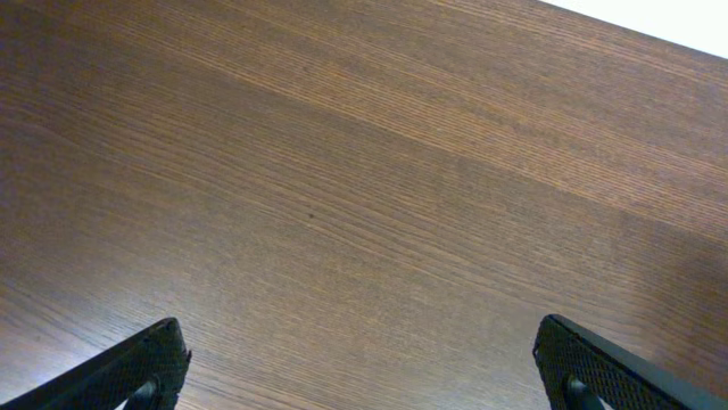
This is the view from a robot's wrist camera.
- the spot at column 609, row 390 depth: 69 mm
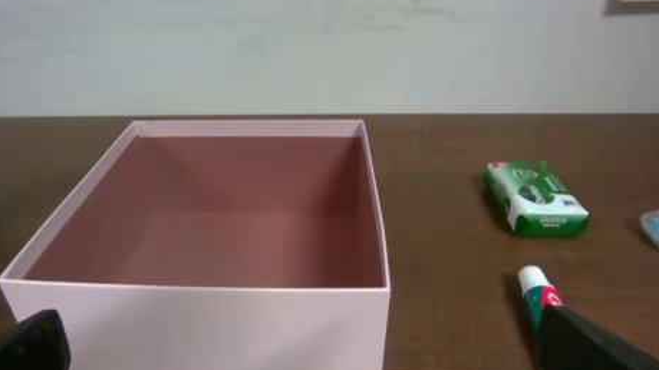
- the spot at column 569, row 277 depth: 365 mm
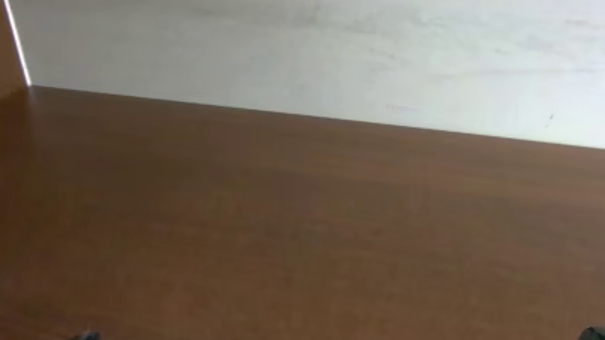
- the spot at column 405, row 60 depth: 583 mm
